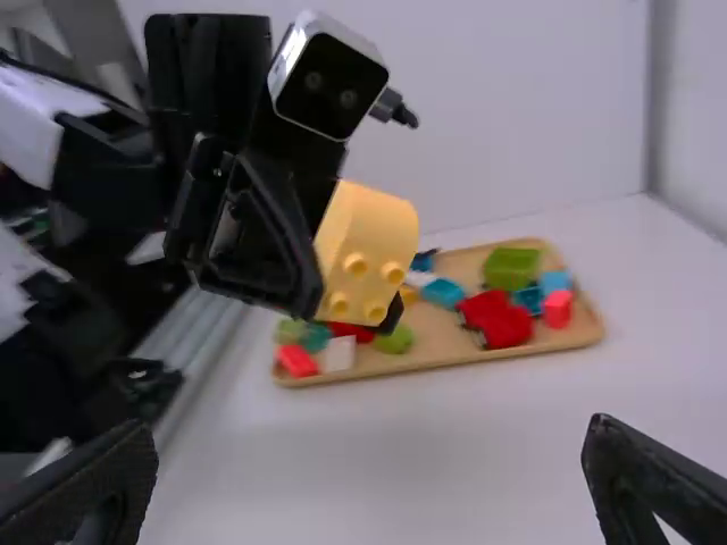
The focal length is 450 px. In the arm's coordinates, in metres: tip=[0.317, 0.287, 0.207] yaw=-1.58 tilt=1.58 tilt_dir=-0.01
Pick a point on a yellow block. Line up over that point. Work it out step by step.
Yellow block: at (370, 232)
Where the gripper would land: below the image
Offset right in the image ≈ 0.005 m
Offset up in the image ≈ 0.077 m
Image right, in the arm's axes = (cos(yaw), sin(yaw)) = (cos(-1.58), sin(-1.58)) = (-0.009, -1.000)
Image up, in the arm's axes = (-sin(yaw), cos(yaw)) = (1.000, -0.009)
Move = offset right × image right + offset up × image up = 0.005 × (-0.009, -1.000) + 0.077 × (1.000, -0.009) = (0.077, -0.006) m
New position = tip + move = (0.317, 0.287) + (0.077, -0.006) = (0.394, 0.281) m
Length of the move = √(0.077² + (-0.006)²) = 0.077 m
Lined up before moving (within 0.02 m)? 0.077 ≥ 0.02, so no
